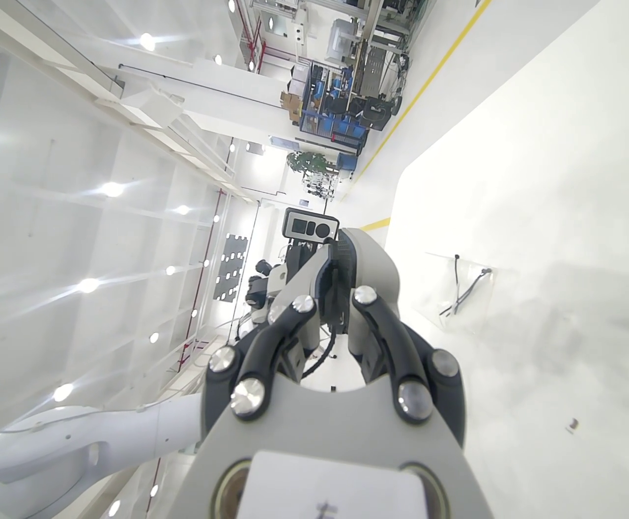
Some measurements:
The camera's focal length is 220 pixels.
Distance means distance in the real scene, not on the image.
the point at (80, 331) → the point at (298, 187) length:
7.65 m
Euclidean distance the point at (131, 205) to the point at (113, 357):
4.67 m
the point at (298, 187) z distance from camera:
8.95 m
